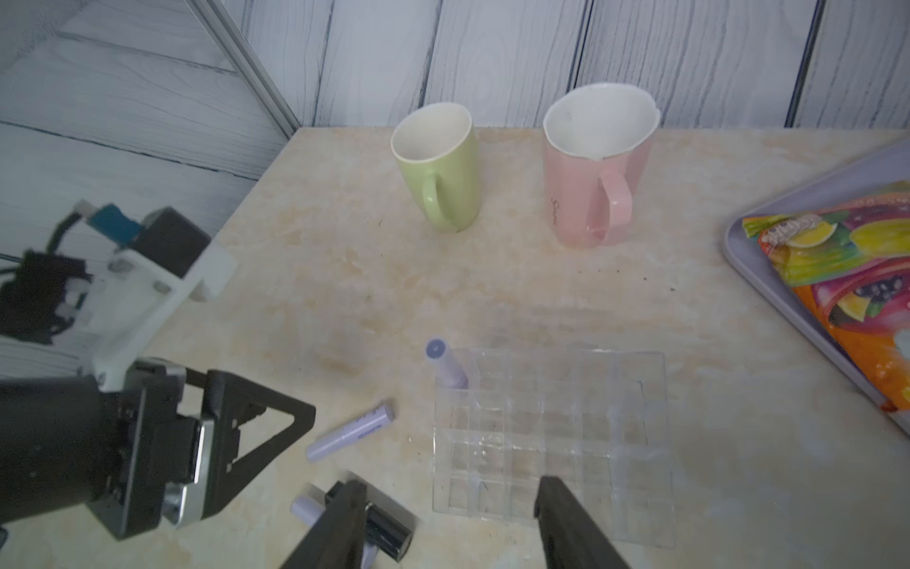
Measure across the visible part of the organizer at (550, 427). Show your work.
Real span ~ 17.6 cm
Edge pixels: (432, 443), (668, 448)
Span in pixels = sqrt((668 - 432)**2 + (448 - 443)**2) = 236 px
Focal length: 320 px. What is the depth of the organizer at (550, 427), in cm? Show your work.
Depth = focal length * real span / span in pixels = 320 * 17.6 / 236 = 23.9 cm
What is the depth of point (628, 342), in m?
0.27
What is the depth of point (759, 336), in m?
0.25
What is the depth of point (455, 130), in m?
0.32
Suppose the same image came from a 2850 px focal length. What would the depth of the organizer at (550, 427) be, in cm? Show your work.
Depth = focal length * real span / span in pixels = 2850 * 17.6 / 236 = 212.5 cm
